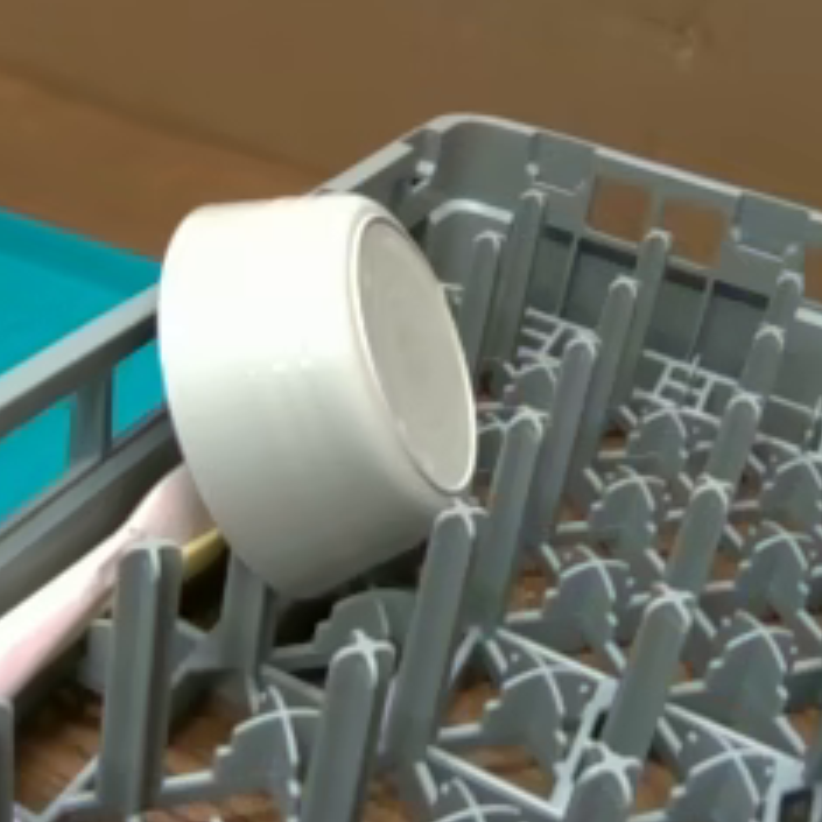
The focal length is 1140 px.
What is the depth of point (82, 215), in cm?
60.2
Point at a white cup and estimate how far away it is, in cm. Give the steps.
Pixel: (309, 341)
Endpoints: (263, 205), (369, 564)
Span in the image = sqrt((369 - 263)^2 + (564 - 205)^2) = 374 px
True span: about 10.0 cm
Depth = focal length * true span / span in the image = 1140 * 10.0 / 374 = 30.5 cm
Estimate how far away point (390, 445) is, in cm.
28.2
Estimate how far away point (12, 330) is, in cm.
47.8
